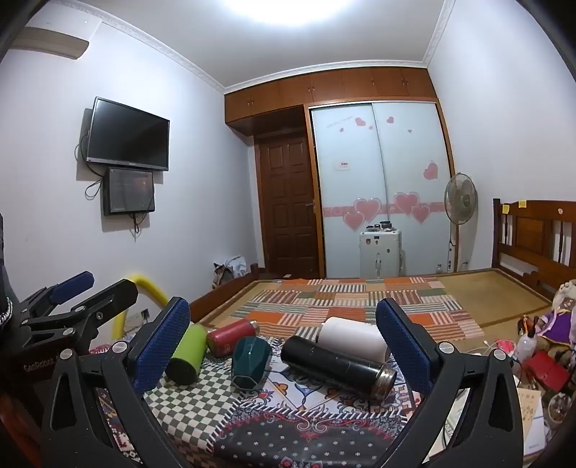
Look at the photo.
If you stretched a string from the fan @ (461,202) straight to the small white cabinet @ (380,252), how long would it be?
(A) 97.7 in
(B) 33.6 in
(C) 57.3 in
(D) 166.5 in
B
Tell me if the fan @ (461,202) is nearer to the camera than 39 in.
(A) Yes
(B) No
B
I want to know how far the dark green faceted cup @ (250,362) is from the camera.
(A) 22.6 in
(B) 13.1 in
B
So how far is pixel (115,301) from the dark green faceted cup @ (250,362)?
(A) 11.2 in
(B) 24.7 in
A
distance camera the black flask @ (335,365)
(A) 11.8 in
(B) 43.6 in
(C) 83.8 in
(D) 22.7 in
A
From where this photo was taken, how far away is the white cup @ (353,338)?
(A) 25.1 in
(B) 13.8 in
(C) 45.7 in
(D) 7.5 in
B
i need the depth for the small white cabinet @ (380,252)
(A) 69.9 in
(B) 106.8 in
A
What's the distance from my viewpoint to the lime green bottle @ (187,355)?
(A) 5.0 in
(B) 13.7 in
(C) 8.2 in
(D) 22.8 in
B
